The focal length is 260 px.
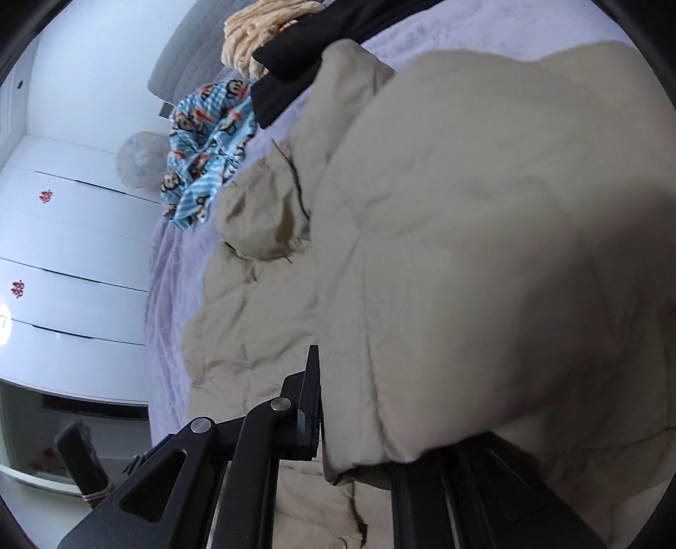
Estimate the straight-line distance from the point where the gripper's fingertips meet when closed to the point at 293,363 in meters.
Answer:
0.059

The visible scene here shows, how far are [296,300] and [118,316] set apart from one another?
1.664 m

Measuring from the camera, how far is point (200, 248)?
1.402 feet

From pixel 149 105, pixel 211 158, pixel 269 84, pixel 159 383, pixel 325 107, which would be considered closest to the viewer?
pixel 325 107

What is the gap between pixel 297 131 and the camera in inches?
6.50

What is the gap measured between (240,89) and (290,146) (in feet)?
1.751

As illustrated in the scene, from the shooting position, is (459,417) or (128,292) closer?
(459,417)

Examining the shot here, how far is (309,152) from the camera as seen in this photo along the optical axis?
0.160 metres

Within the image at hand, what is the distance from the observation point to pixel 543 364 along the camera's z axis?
4.8 cm

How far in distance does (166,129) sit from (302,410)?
211.5 cm

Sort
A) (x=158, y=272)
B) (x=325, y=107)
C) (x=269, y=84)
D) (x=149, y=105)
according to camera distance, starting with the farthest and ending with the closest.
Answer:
1. (x=149, y=105)
2. (x=158, y=272)
3. (x=269, y=84)
4. (x=325, y=107)

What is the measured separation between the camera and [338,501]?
0.409 ft

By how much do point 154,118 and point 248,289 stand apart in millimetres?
1943

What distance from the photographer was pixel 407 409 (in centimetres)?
6.0

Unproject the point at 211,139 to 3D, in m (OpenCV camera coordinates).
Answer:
(-0.286, -0.360, 0.506)

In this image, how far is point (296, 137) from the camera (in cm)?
16.7

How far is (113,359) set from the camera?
1.118 meters

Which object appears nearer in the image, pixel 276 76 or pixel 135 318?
pixel 276 76

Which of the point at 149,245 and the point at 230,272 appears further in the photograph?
the point at 149,245

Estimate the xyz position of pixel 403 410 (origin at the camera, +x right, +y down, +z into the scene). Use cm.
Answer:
(1.9, 3.1, 6.1)

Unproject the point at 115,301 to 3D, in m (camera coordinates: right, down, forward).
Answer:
(-1.344, 0.075, 1.229)

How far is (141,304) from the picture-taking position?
1.389 m

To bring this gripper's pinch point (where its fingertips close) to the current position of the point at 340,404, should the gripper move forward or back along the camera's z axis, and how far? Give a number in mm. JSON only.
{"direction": "back", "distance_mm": 52}

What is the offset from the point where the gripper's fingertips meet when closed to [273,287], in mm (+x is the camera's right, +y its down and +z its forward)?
(-49, -38, 84)

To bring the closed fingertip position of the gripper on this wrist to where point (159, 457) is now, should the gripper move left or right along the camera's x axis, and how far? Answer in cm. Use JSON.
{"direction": "left", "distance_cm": 5.0}

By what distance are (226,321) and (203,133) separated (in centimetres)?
55.9

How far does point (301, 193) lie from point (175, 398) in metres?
0.550
